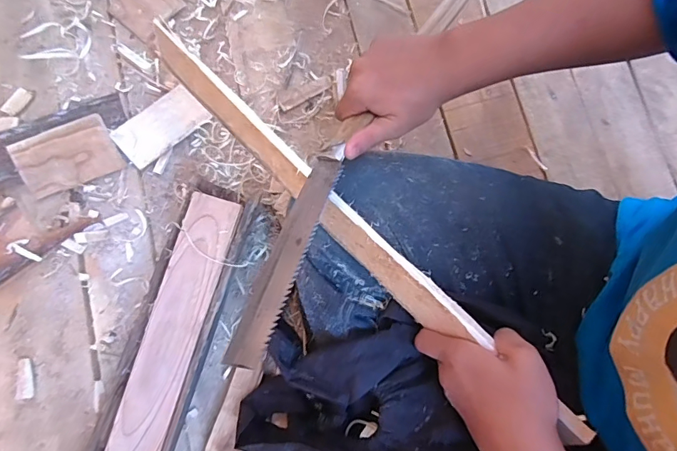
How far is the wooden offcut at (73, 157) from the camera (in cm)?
57.0
